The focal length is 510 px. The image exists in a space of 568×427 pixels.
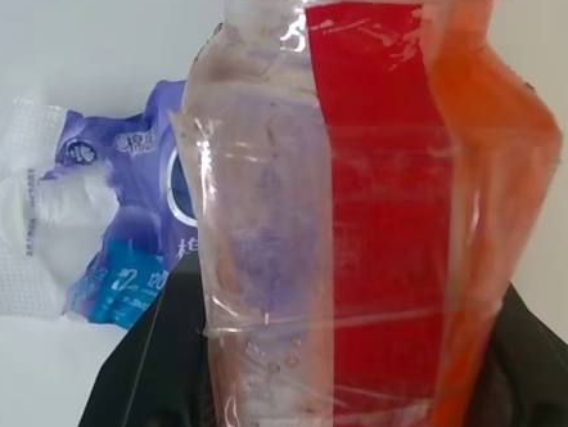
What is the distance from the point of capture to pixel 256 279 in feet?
0.20

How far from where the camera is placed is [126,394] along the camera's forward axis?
0.06 meters

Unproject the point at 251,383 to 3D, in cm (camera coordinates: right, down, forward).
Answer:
(-0.4, 2.2, 6.5)

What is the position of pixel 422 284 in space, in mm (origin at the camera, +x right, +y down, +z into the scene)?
(16, 8, 59)

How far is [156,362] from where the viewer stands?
0.06 m

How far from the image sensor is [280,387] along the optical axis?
6.5 centimetres

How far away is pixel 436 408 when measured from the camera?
0.216ft

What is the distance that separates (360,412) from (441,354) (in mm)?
13

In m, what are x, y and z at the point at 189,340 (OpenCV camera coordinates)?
(-0.012, 0.016, 0.066)

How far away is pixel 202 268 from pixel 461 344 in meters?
0.03

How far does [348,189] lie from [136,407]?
3.5 cm

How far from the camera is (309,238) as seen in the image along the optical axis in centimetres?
5.9

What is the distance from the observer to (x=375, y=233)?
5.8cm

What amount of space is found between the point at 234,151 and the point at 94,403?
0.03 m

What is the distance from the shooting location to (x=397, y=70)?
6.0 cm

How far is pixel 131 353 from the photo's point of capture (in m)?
0.06

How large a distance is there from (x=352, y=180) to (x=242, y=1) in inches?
1.04
